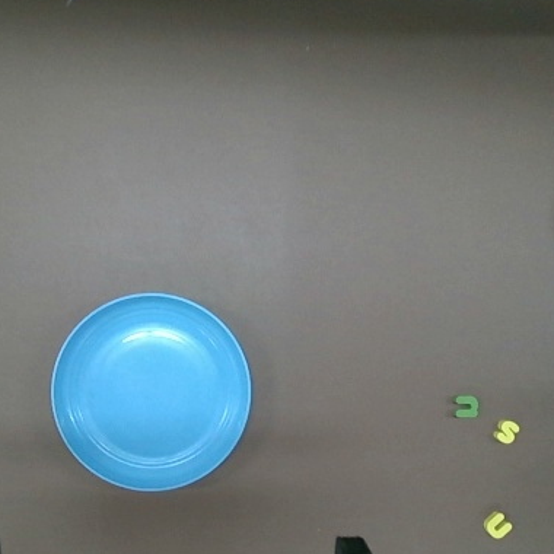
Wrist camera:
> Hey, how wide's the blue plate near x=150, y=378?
Probably around 197 millimeters.
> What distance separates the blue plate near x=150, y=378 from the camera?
577 millimeters.
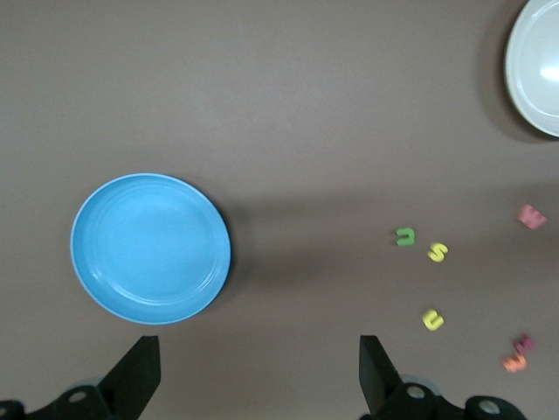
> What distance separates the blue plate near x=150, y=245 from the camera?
439 millimeters.
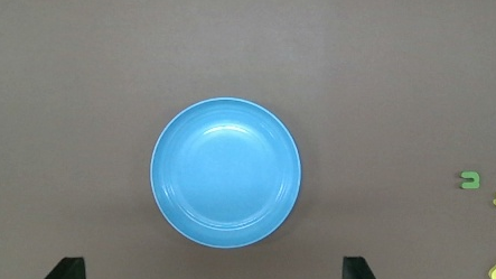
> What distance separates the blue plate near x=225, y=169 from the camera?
587 millimeters.
